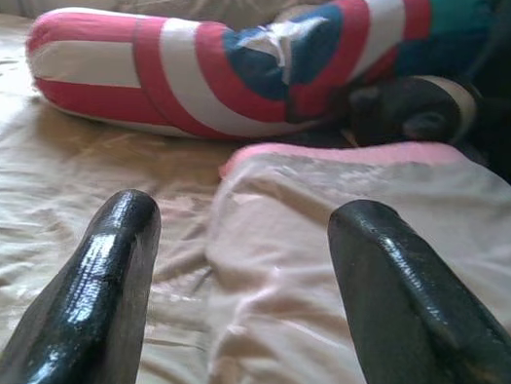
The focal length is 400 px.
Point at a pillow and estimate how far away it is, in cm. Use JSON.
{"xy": [159, 74], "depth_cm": 66.6}
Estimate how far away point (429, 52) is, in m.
0.678
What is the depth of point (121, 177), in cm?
64.6
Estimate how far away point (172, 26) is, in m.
0.686
